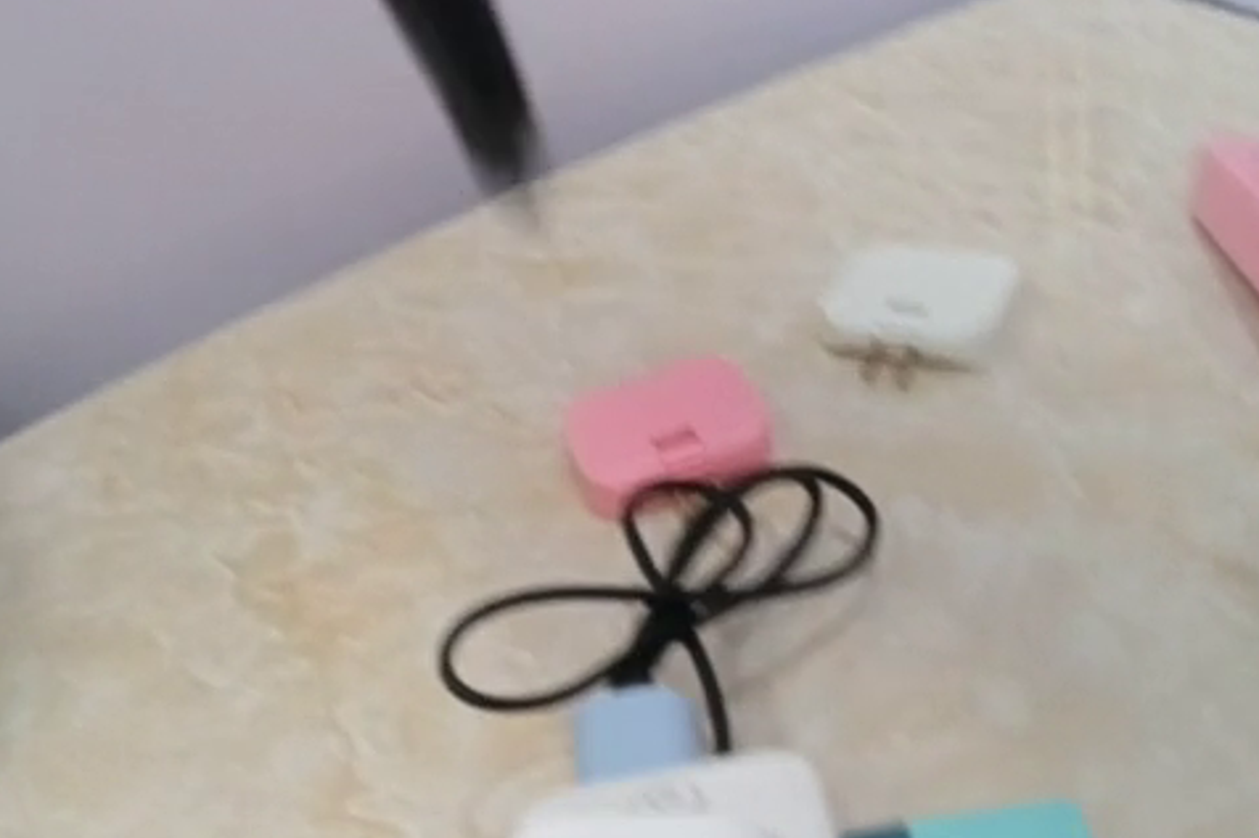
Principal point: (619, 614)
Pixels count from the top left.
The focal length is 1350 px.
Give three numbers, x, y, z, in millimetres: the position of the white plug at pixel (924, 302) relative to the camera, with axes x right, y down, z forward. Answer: 109, -111, 467
